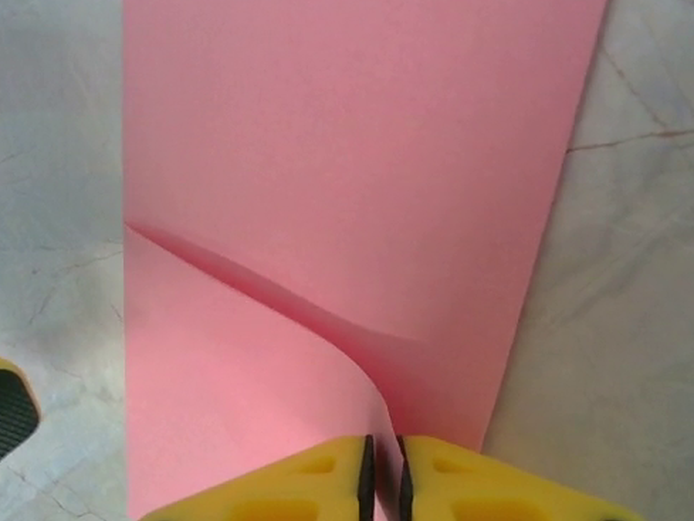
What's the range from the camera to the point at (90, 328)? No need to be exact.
16 cm
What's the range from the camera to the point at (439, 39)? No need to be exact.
8 cm
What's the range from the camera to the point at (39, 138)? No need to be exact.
15 cm
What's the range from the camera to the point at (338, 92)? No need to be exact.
9 cm
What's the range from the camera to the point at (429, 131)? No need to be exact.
9 cm
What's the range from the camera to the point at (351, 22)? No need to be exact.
9 cm
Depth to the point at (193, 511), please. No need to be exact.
7 cm
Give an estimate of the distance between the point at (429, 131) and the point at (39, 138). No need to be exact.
11 cm
